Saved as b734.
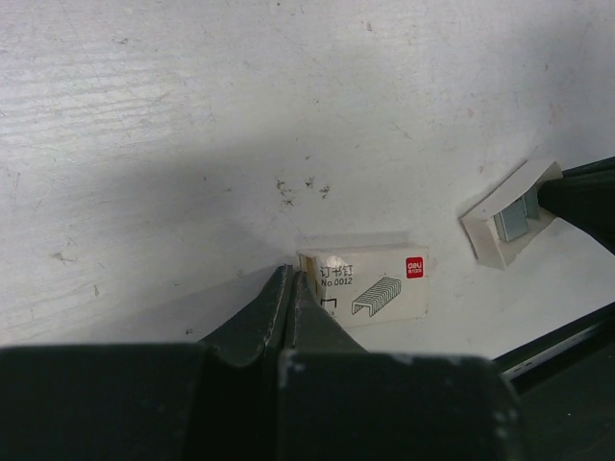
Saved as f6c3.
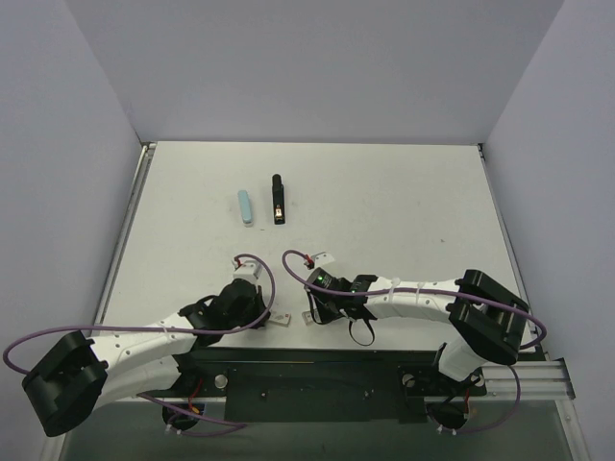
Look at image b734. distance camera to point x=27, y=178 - 115 mm
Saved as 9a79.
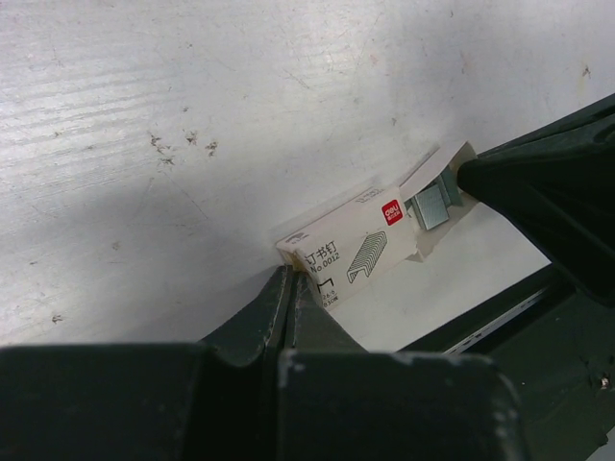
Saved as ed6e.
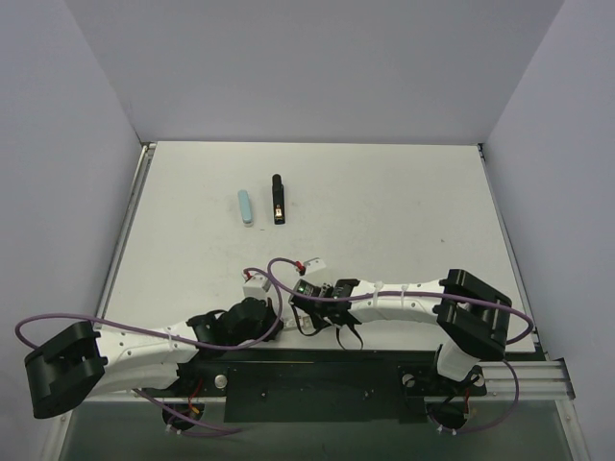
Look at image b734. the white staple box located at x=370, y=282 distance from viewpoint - 146 mm
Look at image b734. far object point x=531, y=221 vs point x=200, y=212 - Point x=531, y=221
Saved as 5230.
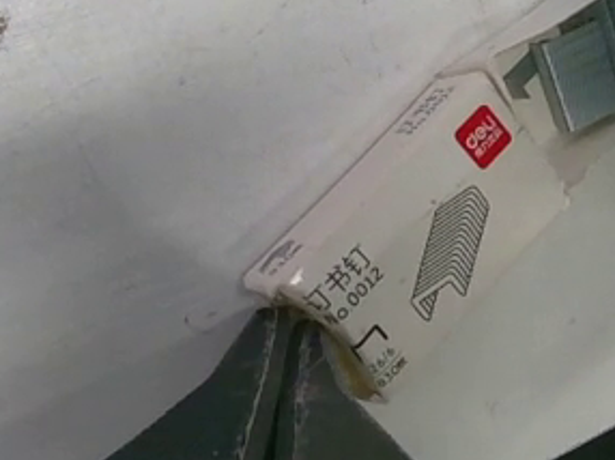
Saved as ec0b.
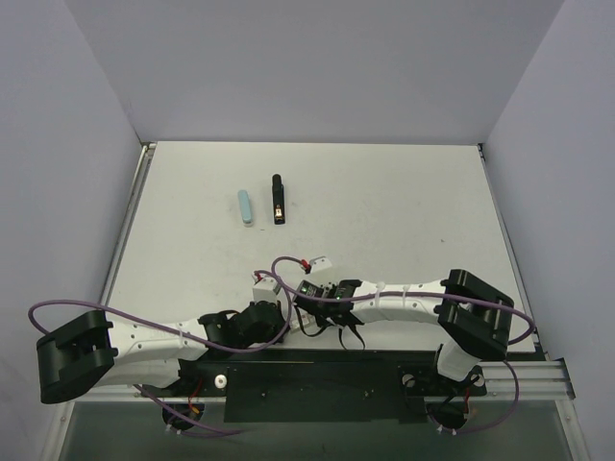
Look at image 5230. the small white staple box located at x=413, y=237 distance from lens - 143 mm
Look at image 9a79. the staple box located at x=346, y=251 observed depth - 142 mm
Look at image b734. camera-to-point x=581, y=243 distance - 216 mm
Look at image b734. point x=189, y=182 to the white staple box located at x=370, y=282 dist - 77 mm
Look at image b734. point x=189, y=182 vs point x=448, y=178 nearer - Point x=189, y=182
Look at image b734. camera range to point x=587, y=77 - 192 mm
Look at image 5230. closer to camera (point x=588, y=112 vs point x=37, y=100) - Point x=37, y=100
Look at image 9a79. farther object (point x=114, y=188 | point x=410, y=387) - Point x=114, y=188
